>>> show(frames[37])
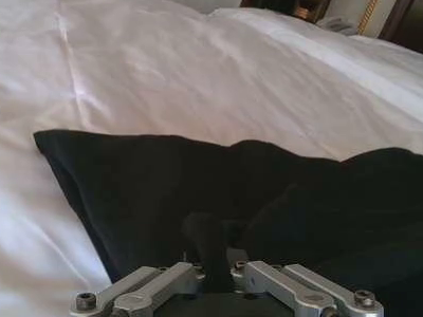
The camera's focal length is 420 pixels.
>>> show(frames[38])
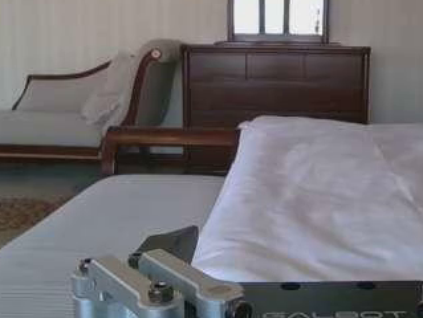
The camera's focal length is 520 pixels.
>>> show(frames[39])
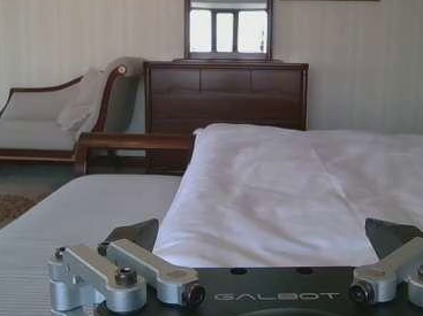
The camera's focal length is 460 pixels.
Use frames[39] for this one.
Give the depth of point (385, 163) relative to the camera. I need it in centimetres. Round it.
109 cm.
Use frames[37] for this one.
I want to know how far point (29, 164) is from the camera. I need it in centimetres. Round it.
33 cm.
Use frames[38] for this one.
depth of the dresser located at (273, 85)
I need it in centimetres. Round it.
319 cm.
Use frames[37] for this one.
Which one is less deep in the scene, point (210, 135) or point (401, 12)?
Point (210, 135).
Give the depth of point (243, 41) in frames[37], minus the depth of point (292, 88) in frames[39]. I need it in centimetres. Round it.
-205 cm.
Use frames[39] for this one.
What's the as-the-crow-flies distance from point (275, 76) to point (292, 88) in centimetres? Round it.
16 cm.
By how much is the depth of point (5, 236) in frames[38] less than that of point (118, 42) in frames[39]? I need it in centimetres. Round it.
112 cm.
